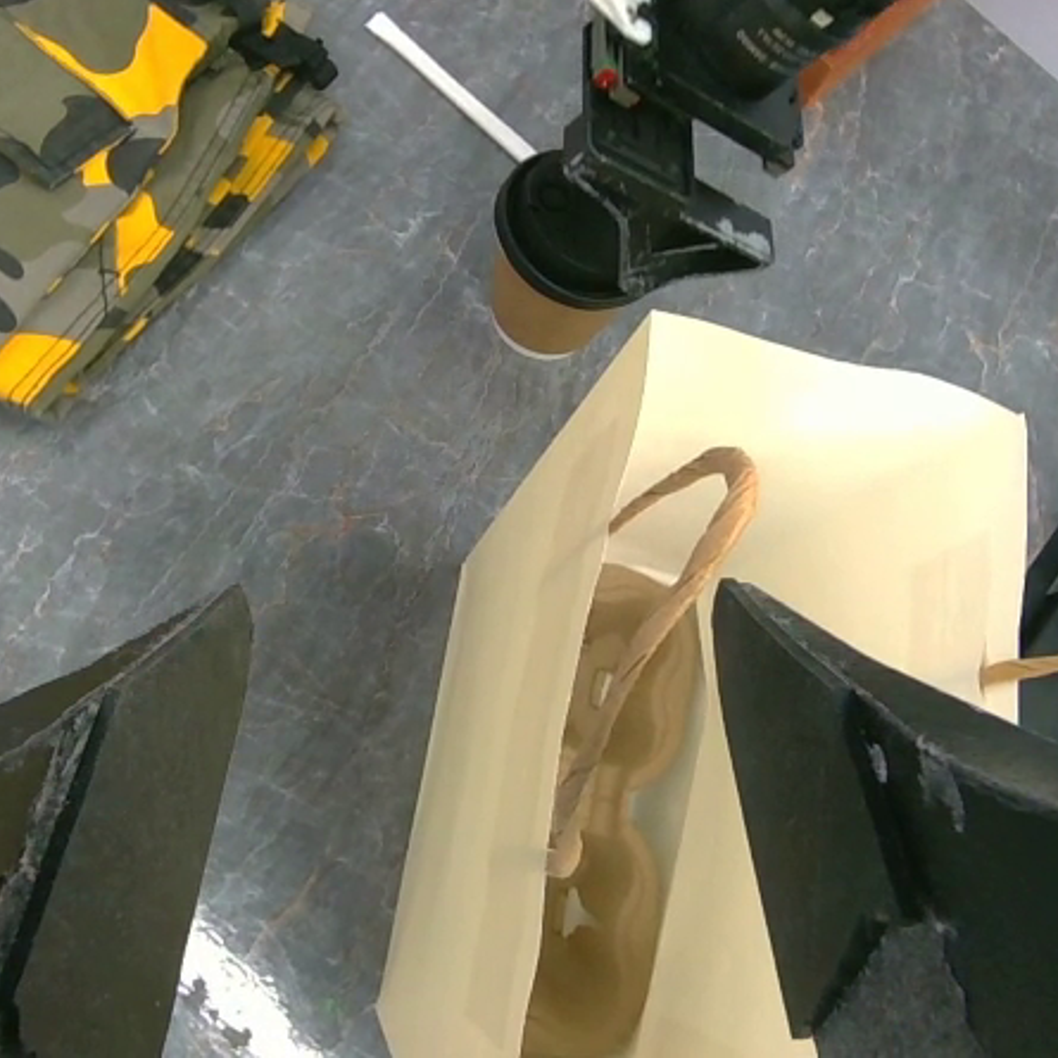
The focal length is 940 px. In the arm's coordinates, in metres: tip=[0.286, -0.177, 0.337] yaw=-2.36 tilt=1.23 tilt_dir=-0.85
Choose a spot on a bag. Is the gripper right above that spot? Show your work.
Bag: pixel (885, 533)
Where the gripper would land: (379, 755)
Offset right in the image ≈ 0.141 m
Offset up in the image ≈ 0.050 m
Image right, in the arm's axes = (cos(yaw), sin(yaw)) = (cos(-2.36), sin(-2.36)) = (-0.710, -0.704)
Image up, in the arm's axes = (-sin(yaw), cos(yaw)) = (0.704, -0.710)
Move = offset right * image right + offset up * image up = 0.141 * (-0.710, -0.704) + 0.050 * (0.704, -0.710) = (-0.065, -0.135) m
New position = tip + move = (0.286, -0.177) + (-0.065, -0.135) = (0.221, -0.312) m
Distance to move = sqrt((-0.065)^2 + (-0.135)^2) = 0.150 m
Lined up (within 0.02 m)? 0.150 >= 0.02, so no
